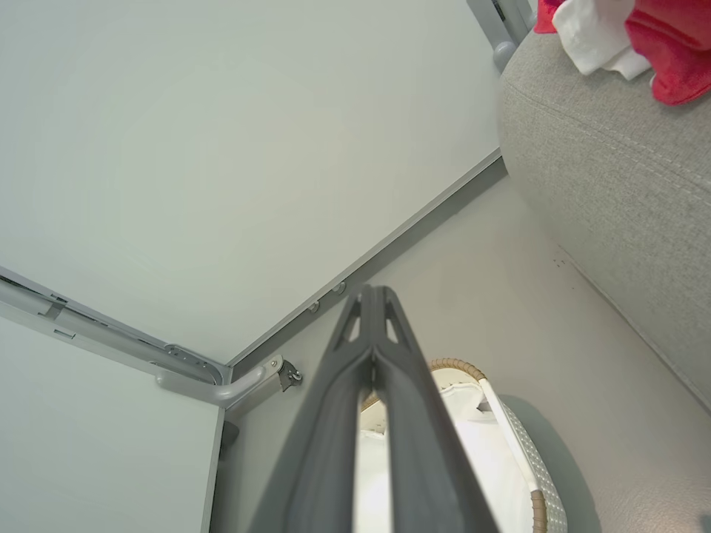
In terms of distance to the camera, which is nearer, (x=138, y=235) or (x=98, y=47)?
(x=98, y=47)

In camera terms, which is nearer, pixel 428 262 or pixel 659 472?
pixel 659 472

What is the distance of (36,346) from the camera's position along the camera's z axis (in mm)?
670

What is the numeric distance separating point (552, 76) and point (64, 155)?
75.2 centimetres

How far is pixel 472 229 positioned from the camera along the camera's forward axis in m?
0.78

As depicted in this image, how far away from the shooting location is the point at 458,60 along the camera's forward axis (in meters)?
0.61

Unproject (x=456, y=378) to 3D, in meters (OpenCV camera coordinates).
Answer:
(0.130, 0.143, 0.448)

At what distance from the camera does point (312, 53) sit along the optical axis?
0.59 meters

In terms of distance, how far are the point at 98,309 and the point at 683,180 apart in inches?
40.55

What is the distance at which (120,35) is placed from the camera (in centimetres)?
54.7

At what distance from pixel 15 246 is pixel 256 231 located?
19.33 inches

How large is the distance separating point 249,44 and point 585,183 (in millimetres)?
532

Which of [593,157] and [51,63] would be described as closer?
[593,157]

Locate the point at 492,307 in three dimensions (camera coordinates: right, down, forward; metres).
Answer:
(0.245, 0.072, 0.632)

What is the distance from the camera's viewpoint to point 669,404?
1.260ft

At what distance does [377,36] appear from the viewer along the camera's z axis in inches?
23.06

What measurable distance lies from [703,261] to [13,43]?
835 millimetres

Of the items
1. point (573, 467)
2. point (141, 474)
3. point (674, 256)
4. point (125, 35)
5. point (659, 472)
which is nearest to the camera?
point (674, 256)

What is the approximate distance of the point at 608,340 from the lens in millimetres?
470

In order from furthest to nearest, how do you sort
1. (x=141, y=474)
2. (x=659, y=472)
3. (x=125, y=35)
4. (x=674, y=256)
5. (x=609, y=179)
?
1. (x=141, y=474)
2. (x=125, y=35)
3. (x=659, y=472)
4. (x=609, y=179)
5. (x=674, y=256)

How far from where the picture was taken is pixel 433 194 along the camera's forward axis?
2.467 feet

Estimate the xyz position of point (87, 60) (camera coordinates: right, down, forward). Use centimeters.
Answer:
(-40.8, -31.4, 55.8)

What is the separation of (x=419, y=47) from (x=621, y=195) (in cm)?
47.7
